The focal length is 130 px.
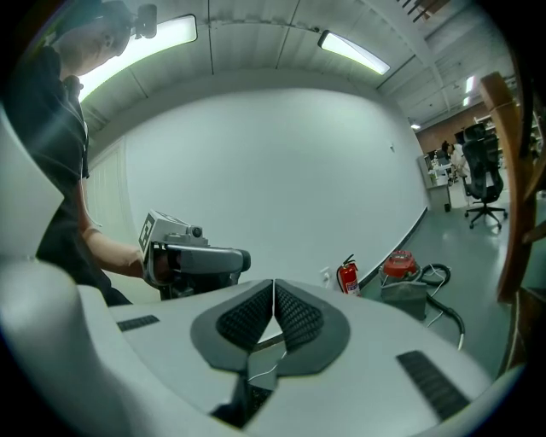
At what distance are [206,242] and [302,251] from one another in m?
0.827

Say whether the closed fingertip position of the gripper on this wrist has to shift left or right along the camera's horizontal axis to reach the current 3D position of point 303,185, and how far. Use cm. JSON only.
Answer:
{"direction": "right", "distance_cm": 23.9}

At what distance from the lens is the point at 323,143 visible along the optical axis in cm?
102.5

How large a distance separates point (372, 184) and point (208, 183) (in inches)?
59.79

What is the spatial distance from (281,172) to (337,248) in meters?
0.763

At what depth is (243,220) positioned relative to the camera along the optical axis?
852mm

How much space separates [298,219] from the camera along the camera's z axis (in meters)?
0.933

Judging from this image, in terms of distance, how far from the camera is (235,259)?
118 mm

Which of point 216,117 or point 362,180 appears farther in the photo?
point 362,180

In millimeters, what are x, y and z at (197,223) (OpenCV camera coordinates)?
(-503, 44, 785)

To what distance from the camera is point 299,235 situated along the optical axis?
92.8 centimetres

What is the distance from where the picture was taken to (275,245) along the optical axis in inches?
35.05

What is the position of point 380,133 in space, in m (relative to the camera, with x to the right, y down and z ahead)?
(1.464, -1.137, 1.268)

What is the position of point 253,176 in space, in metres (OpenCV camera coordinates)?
(-0.135, -0.286, 0.880)

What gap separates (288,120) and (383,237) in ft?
4.975

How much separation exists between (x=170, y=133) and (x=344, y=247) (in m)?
1.713

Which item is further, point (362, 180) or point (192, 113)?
point (362, 180)

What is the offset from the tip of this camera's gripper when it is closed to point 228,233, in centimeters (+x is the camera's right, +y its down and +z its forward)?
(-29.1, 5.9, 72.0)

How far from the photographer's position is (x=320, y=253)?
0.958 metres

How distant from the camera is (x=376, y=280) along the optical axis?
1.031m

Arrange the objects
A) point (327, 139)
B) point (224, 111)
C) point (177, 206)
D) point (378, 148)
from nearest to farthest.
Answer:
point (177, 206) → point (224, 111) → point (327, 139) → point (378, 148)

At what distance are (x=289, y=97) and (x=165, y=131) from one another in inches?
45.88

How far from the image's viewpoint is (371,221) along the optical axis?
1.097 meters

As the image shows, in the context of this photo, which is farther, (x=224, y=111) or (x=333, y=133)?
(x=333, y=133)

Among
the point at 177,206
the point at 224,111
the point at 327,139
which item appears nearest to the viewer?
the point at 177,206

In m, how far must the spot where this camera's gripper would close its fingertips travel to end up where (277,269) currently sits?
0.845

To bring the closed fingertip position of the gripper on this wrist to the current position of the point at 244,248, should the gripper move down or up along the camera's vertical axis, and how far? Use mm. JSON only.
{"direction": "down", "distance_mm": 165}
